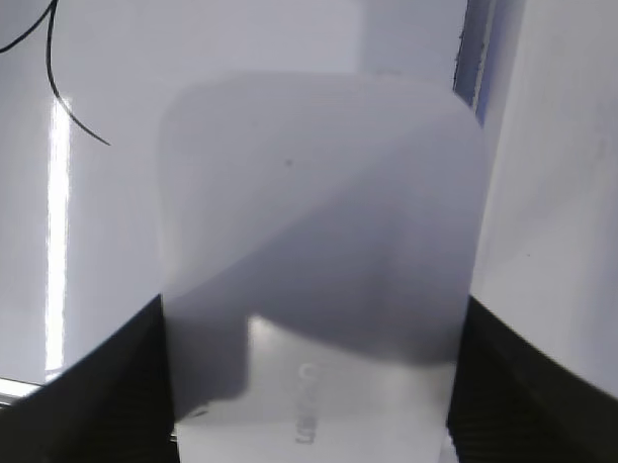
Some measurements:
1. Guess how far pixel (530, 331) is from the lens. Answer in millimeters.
281 mm
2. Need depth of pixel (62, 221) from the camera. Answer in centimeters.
28.9 cm
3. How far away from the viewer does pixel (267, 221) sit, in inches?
3.7 in
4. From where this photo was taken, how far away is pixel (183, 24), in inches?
10.2 in
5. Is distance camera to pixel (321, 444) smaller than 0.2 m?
yes
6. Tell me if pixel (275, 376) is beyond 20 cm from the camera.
no
